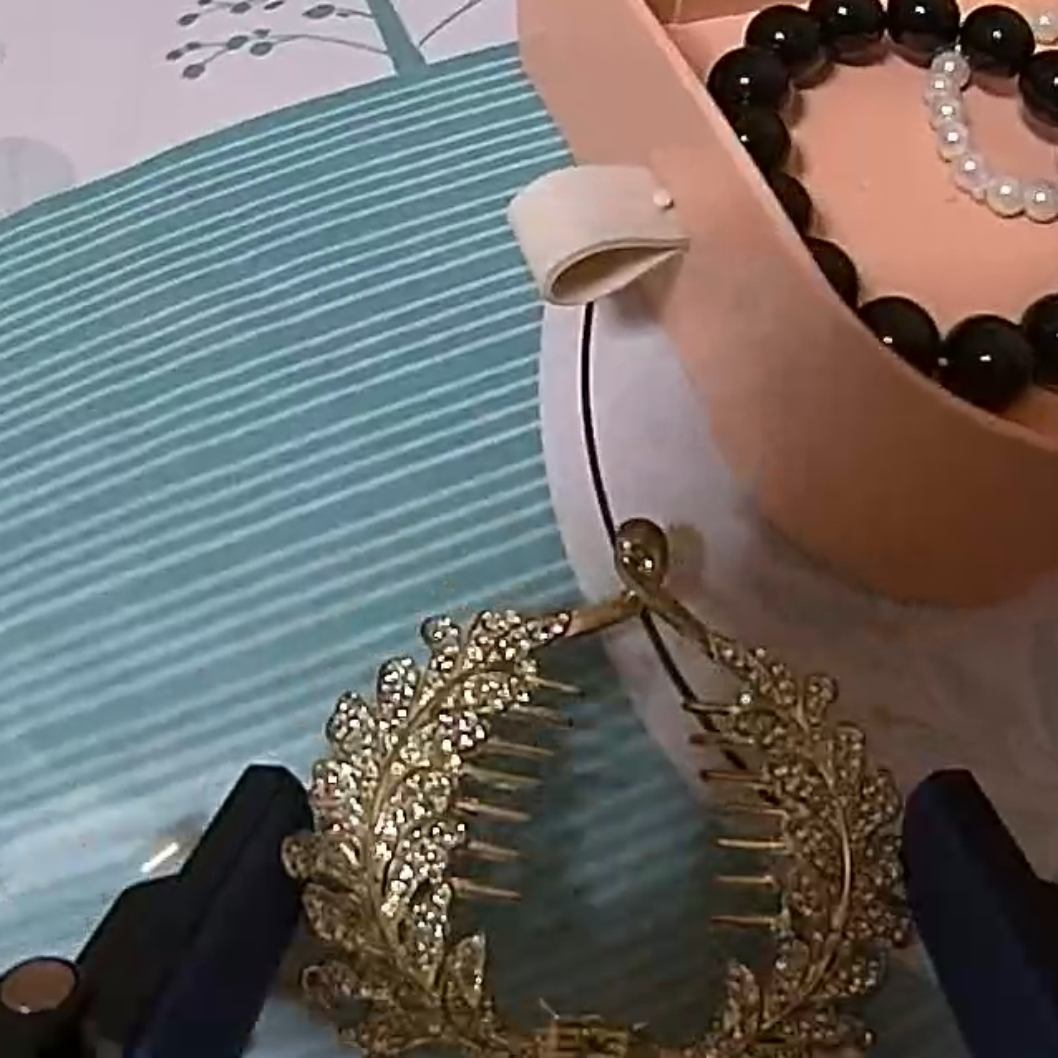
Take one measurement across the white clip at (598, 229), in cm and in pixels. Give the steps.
Physical size: about 1.9 cm
Edges: (570, 166), (625, 289)
Apparent size = sqrt((625 - 570)^2 + (289 - 166)^2) = 135 px
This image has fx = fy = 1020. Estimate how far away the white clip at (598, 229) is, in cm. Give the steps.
Depth = focal length * physical size / apparent size = 1020 * 1.9 / 135 = 14.4 cm
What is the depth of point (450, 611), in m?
0.141
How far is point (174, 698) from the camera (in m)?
0.135
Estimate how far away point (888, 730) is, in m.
0.137
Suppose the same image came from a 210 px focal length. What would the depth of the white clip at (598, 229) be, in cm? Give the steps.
Depth = focal length * physical size / apparent size = 210 * 1.9 / 135 = 3.0 cm
